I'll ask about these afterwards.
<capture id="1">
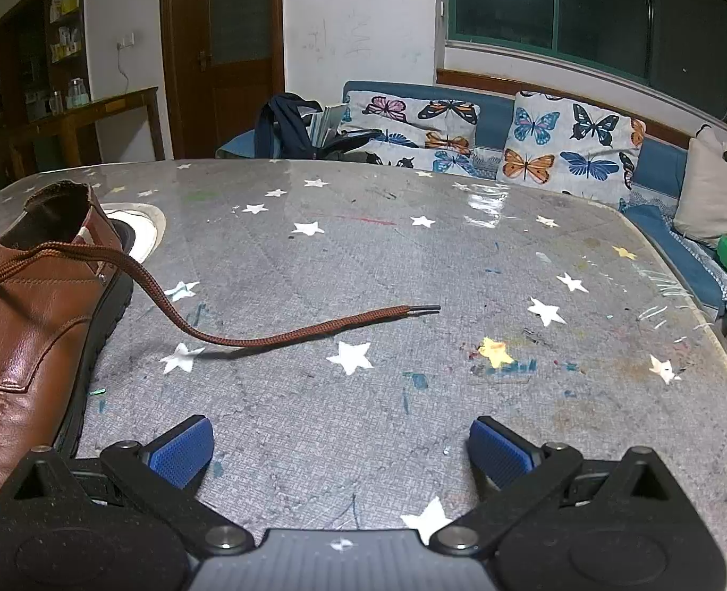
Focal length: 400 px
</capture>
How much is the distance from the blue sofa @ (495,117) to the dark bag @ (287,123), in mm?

The segment joining the blue sofa @ (495,117) and the dark bag @ (287,123) has a length of 931 millimeters.

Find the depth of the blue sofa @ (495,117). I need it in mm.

The camera is separated from the blue sofa @ (495,117) by 1543 millimeters.

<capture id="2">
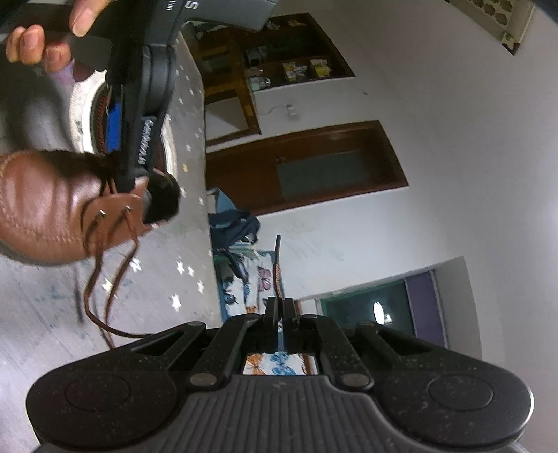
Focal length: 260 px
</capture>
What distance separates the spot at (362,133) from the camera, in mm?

The spot at (362,133) sits 2559 millimeters from the camera.

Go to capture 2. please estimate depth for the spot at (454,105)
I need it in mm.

Along the camera's viewing axis, the spot at (454,105) is 1852 millimeters out.

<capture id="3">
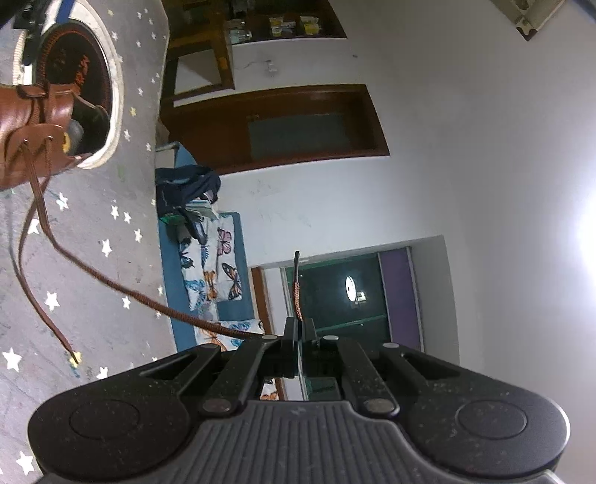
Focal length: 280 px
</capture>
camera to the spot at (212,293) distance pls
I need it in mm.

As far as I can tell, the spot at (212,293) is 1761 millimeters from the camera.

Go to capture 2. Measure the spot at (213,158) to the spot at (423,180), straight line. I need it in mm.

As the crow flies, the spot at (213,158) to the spot at (423,180) is 2195 millimeters.

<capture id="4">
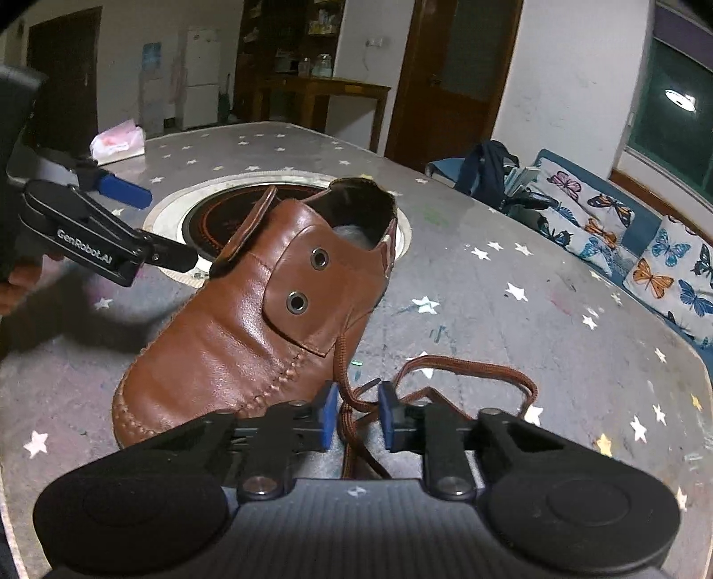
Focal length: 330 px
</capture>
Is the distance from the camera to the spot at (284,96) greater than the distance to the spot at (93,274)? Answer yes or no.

Yes.

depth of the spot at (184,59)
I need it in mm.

Measured from the camera, the spot at (184,59) is 2695 millimeters away.

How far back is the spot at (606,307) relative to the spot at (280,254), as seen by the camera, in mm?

The additional distance from the camera to the spot at (606,307), beyond the spot at (280,254), is 174 millimeters.

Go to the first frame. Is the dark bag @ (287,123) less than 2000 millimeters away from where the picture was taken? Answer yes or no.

Yes.

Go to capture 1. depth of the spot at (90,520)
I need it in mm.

The spot at (90,520) sits 47 millimeters from the camera.

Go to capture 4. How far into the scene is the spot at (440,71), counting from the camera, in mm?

The distance from the camera to the spot at (440,71) is 2038 millimeters.

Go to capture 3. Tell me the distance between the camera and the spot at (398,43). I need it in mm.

The estimated depth of the spot at (398,43) from the camera is 2302 millimeters.

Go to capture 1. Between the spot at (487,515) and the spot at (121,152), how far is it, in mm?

The vector from the spot at (121,152) to the spot at (487,515) has a length of 3079 millimeters.

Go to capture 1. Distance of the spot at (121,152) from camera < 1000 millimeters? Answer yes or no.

No.

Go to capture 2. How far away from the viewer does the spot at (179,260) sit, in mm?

The z-distance from the camera to the spot at (179,260) is 449 millimeters.

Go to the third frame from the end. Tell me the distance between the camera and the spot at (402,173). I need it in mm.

From the lens, the spot at (402,173) is about 2293 millimeters away.

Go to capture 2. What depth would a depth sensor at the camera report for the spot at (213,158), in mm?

The spot at (213,158) sits 2601 millimeters from the camera.

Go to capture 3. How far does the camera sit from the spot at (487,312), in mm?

From where the picture was taken, the spot at (487,312) is about 2074 millimeters away.

